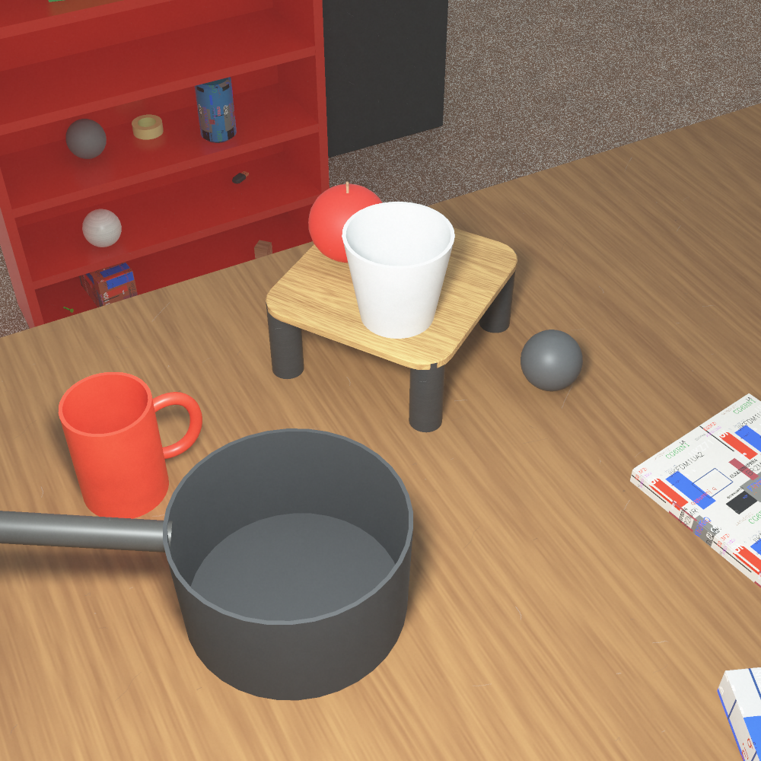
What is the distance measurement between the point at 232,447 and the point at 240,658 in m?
0.154

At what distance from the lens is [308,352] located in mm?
1001

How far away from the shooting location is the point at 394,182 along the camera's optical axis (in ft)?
7.769

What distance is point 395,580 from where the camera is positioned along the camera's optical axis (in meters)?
0.714

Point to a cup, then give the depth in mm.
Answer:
[397, 243], 910 mm

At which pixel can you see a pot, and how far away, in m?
[272, 558], 0.827 m

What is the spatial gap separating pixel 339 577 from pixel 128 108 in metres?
1.347

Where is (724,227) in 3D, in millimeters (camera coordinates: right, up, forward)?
(362, 162, 1144)

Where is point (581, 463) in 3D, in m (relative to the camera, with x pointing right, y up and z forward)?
(0.167, -0.069, 0.902)

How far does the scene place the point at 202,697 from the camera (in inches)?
29.39

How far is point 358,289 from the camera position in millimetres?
870

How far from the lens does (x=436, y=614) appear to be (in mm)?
795

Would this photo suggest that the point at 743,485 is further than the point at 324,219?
No

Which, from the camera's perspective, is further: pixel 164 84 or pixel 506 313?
pixel 164 84

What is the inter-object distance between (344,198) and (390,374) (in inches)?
6.45

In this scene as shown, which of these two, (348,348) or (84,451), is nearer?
(84,451)

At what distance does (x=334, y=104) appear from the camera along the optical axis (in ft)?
7.714

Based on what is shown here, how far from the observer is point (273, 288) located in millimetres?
942

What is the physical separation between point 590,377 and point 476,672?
0.323 m
